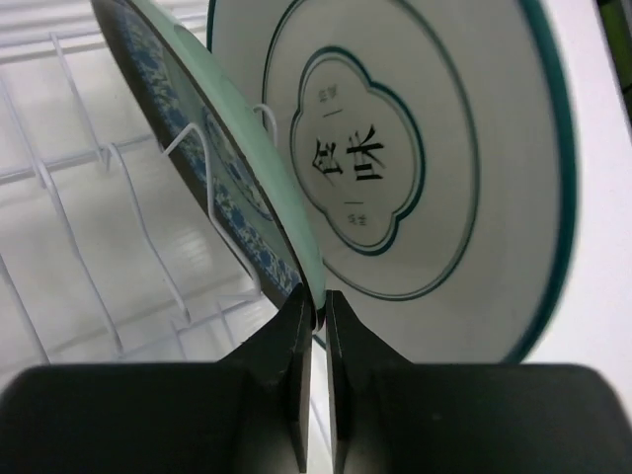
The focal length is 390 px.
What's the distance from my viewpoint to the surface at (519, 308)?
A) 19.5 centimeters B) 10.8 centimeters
B

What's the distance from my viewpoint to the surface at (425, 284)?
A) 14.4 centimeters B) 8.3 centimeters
A

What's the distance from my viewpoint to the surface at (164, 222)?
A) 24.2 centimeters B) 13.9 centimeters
A

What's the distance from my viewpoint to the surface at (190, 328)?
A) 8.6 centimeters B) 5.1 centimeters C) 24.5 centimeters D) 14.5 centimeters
C

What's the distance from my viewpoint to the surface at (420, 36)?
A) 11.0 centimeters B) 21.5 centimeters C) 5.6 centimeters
A

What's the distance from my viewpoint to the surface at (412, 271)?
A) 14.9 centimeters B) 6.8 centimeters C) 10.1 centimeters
A

